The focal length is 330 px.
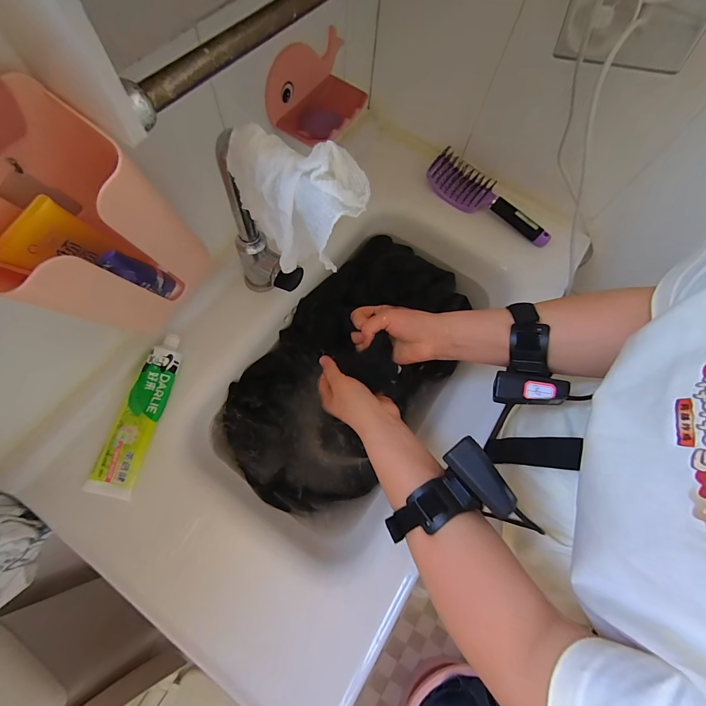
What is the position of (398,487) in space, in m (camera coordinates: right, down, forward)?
(0.043, 0.128, 0.316)

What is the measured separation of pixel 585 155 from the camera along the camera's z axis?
1.519 ft

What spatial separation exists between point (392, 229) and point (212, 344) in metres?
0.376

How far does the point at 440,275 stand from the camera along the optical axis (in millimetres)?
600

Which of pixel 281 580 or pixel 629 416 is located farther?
pixel 281 580

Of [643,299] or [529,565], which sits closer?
[643,299]

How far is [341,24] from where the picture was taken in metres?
0.499

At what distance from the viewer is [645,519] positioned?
209 millimetres

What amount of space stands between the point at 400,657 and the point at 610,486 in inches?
43.40

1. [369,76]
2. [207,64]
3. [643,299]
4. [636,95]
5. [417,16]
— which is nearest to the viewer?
[207,64]

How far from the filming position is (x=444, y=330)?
39.1 centimetres

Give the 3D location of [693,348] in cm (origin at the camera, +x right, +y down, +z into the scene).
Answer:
(23.9, -0.3, 23.7)

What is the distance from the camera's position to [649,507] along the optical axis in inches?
8.39

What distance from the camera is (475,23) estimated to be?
0.497 meters

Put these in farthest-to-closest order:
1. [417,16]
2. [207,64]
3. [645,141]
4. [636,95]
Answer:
1. [417,16]
2. [645,141]
3. [636,95]
4. [207,64]

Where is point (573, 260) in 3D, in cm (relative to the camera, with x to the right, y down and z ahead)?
(35.9, -15.0, 54.9)

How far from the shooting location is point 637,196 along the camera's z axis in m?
0.511

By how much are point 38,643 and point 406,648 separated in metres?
0.935

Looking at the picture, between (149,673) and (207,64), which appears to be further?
(149,673)

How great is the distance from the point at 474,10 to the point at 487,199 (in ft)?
0.826

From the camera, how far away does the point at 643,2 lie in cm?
32.6

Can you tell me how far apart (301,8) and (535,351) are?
1.262ft

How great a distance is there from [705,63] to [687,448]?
0.428 meters
